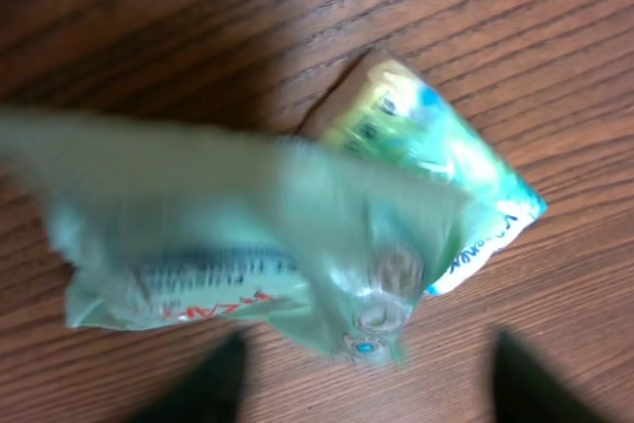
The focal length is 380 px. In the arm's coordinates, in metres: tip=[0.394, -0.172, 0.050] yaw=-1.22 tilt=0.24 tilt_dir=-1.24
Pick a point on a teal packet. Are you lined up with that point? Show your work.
Teal packet: at (213, 222)
Where the gripper would land: (338, 325)
Offset right in the image: about -0.030 m
Offset up in the image: about 0.025 m
Image right, in the arm's axes = (cos(yaw), sin(yaw)) = (cos(-1.22), sin(-1.22)) = (0.344, -0.939)
Image up, in the arm's axes = (-sin(yaw), cos(yaw)) = (0.939, 0.344)
Move = offset right * image right + offset up * image up = -0.030 * (0.344, -0.939) + 0.025 * (0.939, 0.344) = (0.013, 0.037) m
Goal = tip + move = (0.394, -0.172) + (0.013, 0.037) = (0.407, -0.135) m
Length of the move = sqrt(0.013^2 + 0.037^2) = 0.039 m
Lined up (within 0.02 m)? 0.039 >= 0.02, so no
